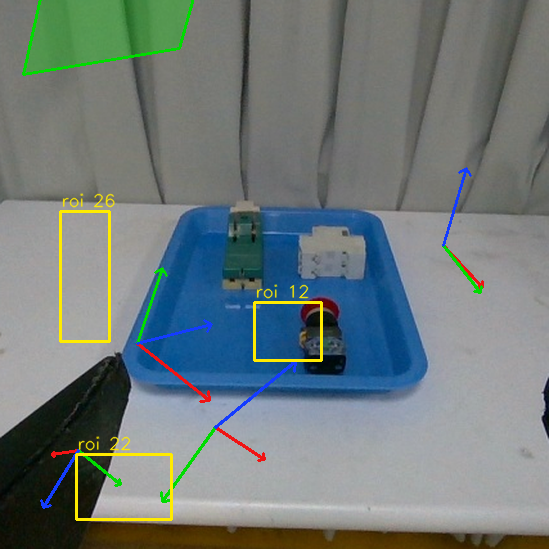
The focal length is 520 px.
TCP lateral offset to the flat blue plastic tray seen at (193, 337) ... Left 9.6 centimeters.
